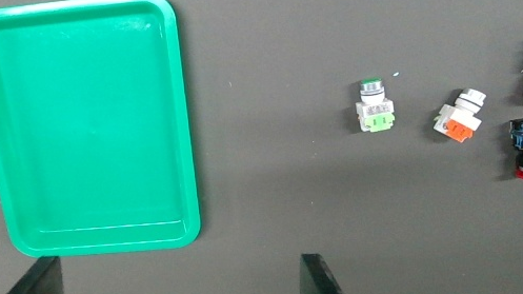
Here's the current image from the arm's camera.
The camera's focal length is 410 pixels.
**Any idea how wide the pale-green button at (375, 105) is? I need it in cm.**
4.1 cm

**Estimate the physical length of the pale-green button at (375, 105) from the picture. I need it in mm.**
63 mm

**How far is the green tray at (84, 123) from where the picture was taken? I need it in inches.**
21.2 in

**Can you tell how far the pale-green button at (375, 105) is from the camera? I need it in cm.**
49.3 cm

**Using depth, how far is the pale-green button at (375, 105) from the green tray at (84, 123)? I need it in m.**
0.369 m

